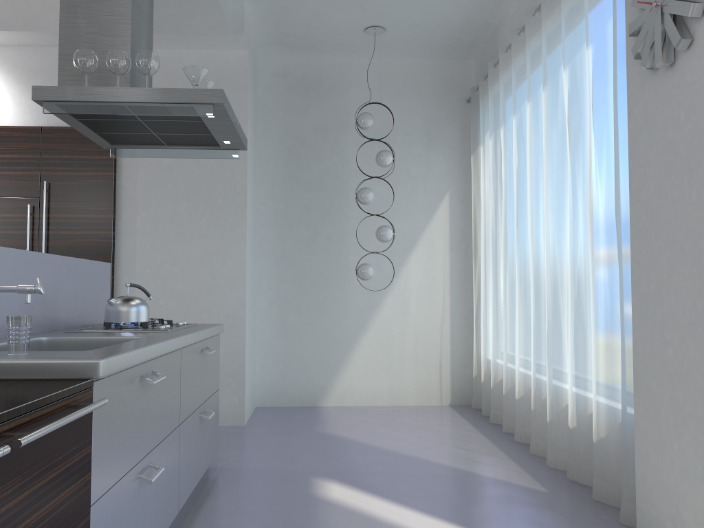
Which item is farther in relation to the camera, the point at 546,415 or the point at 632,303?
the point at 546,415

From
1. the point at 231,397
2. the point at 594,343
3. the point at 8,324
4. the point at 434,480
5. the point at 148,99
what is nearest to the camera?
the point at 8,324

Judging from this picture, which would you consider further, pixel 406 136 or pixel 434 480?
pixel 406 136

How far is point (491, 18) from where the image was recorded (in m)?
5.30

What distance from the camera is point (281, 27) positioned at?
548cm

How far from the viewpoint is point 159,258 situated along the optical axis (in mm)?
5140

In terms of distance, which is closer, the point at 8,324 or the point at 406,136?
the point at 8,324

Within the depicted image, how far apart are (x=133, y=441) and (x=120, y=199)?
11.3 ft

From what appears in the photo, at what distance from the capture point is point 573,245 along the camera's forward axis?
355 centimetres

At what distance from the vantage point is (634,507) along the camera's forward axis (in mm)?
2852

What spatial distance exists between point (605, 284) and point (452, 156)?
3243 millimetres

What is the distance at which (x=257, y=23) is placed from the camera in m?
5.40

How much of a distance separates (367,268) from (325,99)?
6.31ft

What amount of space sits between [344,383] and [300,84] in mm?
3028

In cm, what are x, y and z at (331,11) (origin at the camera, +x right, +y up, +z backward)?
(-17, 214, -518)

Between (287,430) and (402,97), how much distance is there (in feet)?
11.3

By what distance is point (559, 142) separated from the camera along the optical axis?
12.6 ft

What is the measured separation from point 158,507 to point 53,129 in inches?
149

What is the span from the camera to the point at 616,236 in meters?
3.15

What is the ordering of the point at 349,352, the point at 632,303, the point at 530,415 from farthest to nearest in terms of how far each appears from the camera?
the point at 349,352 → the point at 530,415 → the point at 632,303

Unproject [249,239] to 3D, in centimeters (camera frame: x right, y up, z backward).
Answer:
(-90, 21, -537)

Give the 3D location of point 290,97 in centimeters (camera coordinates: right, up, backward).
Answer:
(-62, 167, -614)

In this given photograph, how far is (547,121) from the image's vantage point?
394 cm
